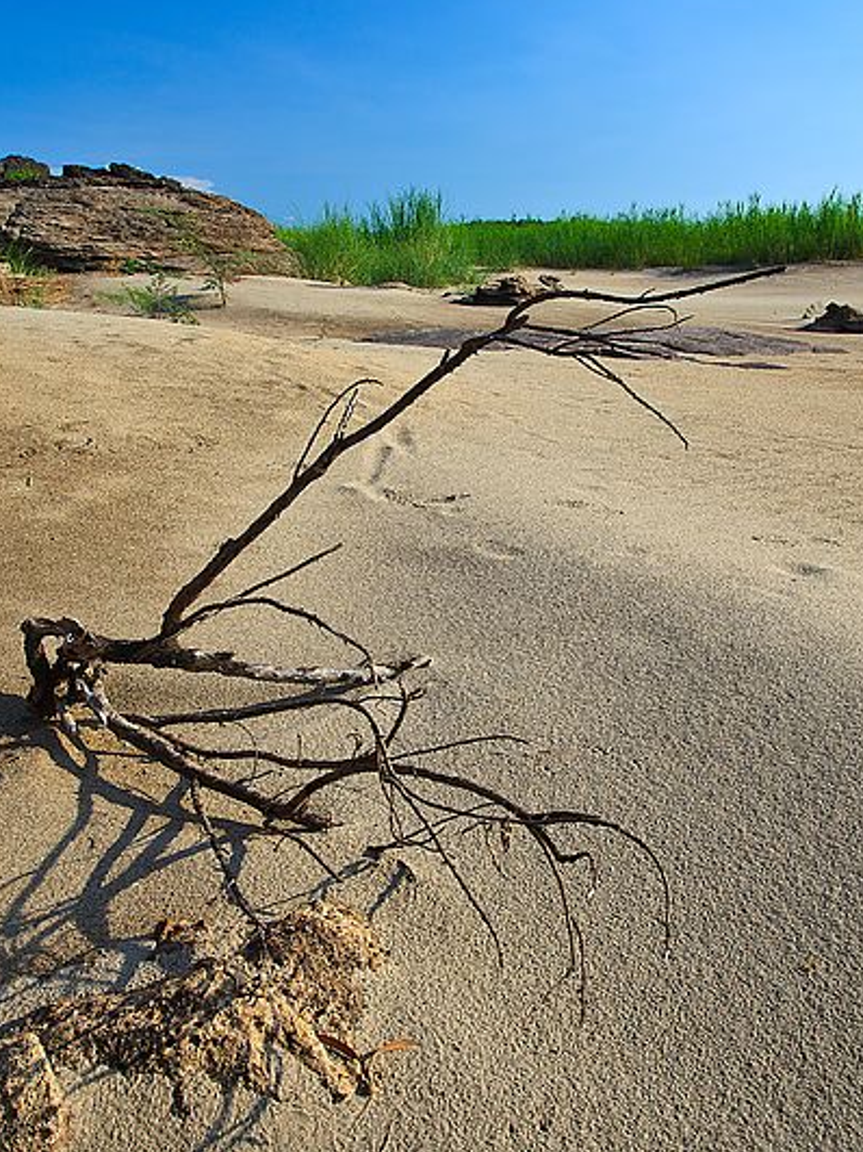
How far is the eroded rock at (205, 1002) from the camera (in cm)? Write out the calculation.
Edge pixels: (19, 1024), (364, 1014)
Actual size ≈ 35.6 cm
Size in the image = √((364 − 19)² + (1024 − 1014)²) = 345 px
Focal length ≈ 1080 px
Depth = focal length × actual size ÷ size in the image = 1080 × 35.6 ÷ 345 = 111.4 cm
